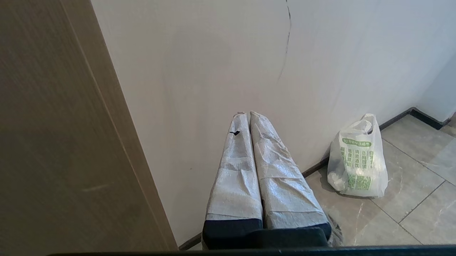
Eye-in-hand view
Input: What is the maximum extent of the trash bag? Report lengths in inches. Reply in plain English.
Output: The length of the trash bag is about 12.6 inches.
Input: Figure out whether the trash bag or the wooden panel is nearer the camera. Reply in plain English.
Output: The nearer to the camera, of the wooden panel and the trash bag, is the wooden panel.
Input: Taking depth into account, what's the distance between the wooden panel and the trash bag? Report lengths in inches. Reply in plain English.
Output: distance from the wooden panel to the trash bag is roughly 41.7 inches
